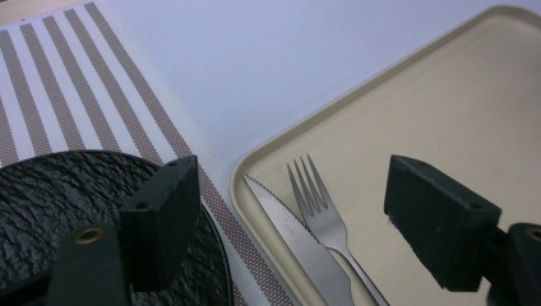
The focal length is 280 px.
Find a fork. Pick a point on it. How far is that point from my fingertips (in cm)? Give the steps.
Where the fingertips would meet: pixel (293, 171), depth ≈ 11.4 cm
Fork: pixel (323, 219), depth ≈ 19.3 cm
Forward = object depth - fingertip depth = 19.3 - 11.4 = 7.9 cm
Right of the fingertips ≈ 2.8 cm
Down from the fingertips ≈ 3.9 cm
Distance = sqrt(forward^2 + right^2 + down^2) = sqrt(7.9^2 + 2.8^2 + 3.9^2) = 9.2 cm
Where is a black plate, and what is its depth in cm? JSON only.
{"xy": [66, 189], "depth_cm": 18.6}
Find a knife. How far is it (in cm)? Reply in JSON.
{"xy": [329, 278], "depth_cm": 17.3}
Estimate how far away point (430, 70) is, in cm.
27.5
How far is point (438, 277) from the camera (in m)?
0.073
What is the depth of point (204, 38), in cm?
29.6
